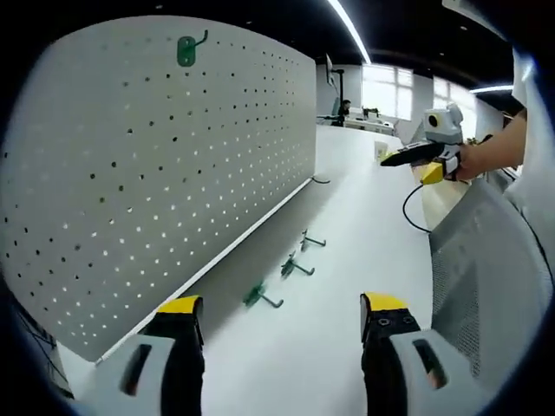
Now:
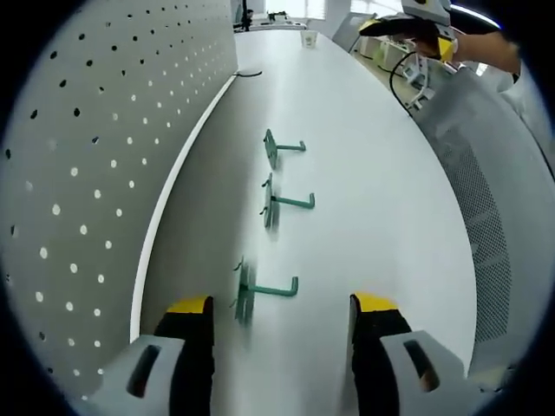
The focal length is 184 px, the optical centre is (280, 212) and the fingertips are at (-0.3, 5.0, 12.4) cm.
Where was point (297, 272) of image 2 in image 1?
[284, 299]
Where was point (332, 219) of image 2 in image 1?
[318, 285]
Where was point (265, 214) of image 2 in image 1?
[283, 267]
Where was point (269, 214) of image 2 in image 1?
[285, 268]
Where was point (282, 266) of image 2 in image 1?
[279, 293]
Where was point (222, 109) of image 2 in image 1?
[285, 210]
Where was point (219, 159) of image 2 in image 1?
[274, 235]
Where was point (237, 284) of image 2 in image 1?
[253, 288]
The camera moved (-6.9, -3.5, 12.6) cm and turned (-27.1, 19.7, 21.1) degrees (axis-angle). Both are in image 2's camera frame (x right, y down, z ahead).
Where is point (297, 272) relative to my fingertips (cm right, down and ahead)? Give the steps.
Same point in image 1: (284, 299)
Lens distortion: too large to triangulate
Depth by eye ≈ 13.1 cm
Right of the camera ≈ 1.2 cm
Down from the camera ≈ 4.5 cm
From the fingertips = (right, down, depth) - fingertips = (1.2, 4.5, 13.1) - (-0.3, 5.0, 12.4) = (1.5, -0.5, 0.7) cm
Between the fingers? maybe
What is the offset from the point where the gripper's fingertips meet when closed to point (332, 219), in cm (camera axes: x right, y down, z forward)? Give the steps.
Same point in image 1: (318, 285)
Lens distortion: too large to triangulate
Depth by eye ≈ 15.1 cm
Right of the camera = (x - centre x) * depth / focal length = (332 - 280) * 15.1 / 184 = 4.3 cm
Down from the camera = (y - centre y) * depth / focal length = (219 - 212) * 15.1 / 184 = 0.6 cm
From the fingertips = (right, down, depth) - fingertips = (4.3, 0.6, 15.1) - (-0.3, 5.0, 12.4) = (4.6, -4.4, 2.7) cm
Between the fingers? no
